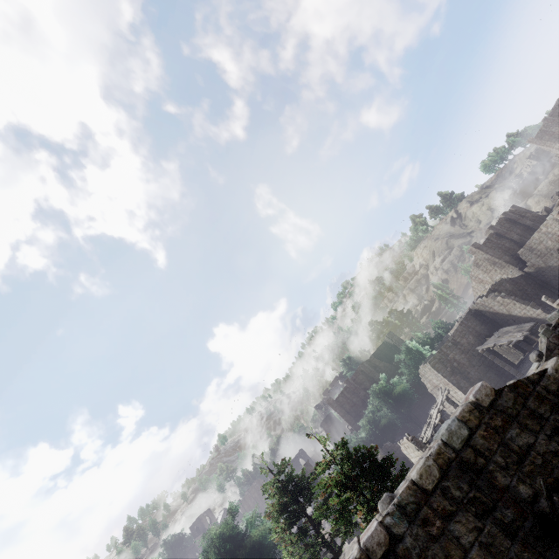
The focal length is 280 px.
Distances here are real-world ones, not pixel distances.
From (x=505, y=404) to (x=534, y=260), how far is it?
39798 mm

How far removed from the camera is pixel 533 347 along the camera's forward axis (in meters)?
30.9

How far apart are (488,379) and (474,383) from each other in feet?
5.38

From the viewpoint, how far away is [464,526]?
5703 mm

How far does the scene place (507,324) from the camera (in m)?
32.8

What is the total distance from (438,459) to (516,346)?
3521cm

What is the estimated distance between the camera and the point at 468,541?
5574 mm

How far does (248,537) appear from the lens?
1211 inches

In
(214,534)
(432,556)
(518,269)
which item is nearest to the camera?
(432,556)

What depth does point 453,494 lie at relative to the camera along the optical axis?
599 cm

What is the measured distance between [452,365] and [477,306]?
28.1 ft

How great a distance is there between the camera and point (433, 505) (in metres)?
5.95

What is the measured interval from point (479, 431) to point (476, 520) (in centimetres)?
171

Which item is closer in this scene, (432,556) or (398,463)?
(432,556)

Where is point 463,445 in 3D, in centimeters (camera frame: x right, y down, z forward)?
(421, 381, 640)

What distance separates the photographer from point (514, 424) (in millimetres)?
6500

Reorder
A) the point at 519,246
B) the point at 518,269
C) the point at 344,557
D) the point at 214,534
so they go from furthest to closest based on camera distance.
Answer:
the point at 519,246 → the point at 518,269 → the point at 214,534 → the point at 344,557

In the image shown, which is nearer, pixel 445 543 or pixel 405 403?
pixel 445 543

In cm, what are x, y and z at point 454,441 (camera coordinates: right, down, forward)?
(404, 374, 645)

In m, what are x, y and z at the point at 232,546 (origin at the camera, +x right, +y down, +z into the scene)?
(-5.08, 29.01, 30.39)

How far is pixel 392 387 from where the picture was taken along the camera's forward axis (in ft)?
142

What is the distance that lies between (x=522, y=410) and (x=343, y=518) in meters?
9.28

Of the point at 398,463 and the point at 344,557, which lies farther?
the point at 398,463
